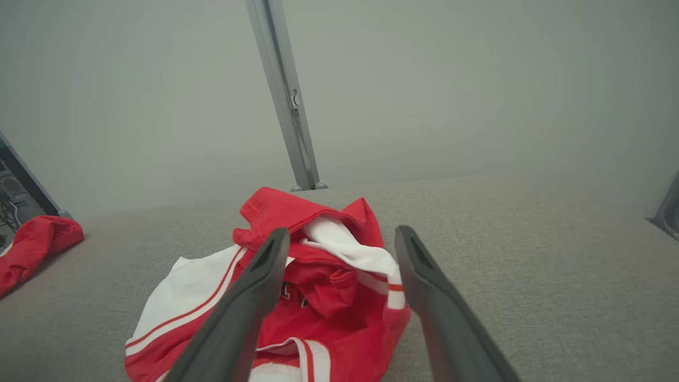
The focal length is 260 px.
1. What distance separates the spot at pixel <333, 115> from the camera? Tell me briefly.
About 691 millimetres from the camera.
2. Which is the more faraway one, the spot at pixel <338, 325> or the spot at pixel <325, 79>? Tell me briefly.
The spot at pixel <325, 79>, by depth.
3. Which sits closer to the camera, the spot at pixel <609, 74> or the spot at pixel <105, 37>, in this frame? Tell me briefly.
That would be the spot at pixel <609, 74>.
